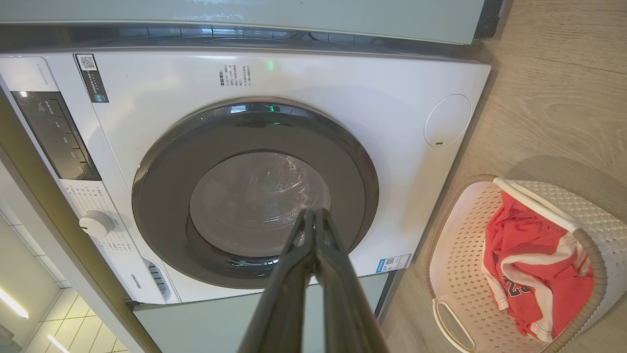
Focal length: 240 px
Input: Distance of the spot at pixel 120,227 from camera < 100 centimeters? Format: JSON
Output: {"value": true}
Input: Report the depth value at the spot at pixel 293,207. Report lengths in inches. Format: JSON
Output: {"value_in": 22.5}
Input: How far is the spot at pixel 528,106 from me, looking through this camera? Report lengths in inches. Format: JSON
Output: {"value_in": 16.8}
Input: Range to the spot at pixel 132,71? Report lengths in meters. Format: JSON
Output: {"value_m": 0.362}
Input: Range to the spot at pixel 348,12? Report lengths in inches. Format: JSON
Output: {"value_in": 15.1}
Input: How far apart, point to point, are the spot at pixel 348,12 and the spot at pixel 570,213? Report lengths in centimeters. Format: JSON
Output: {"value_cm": 41.5}
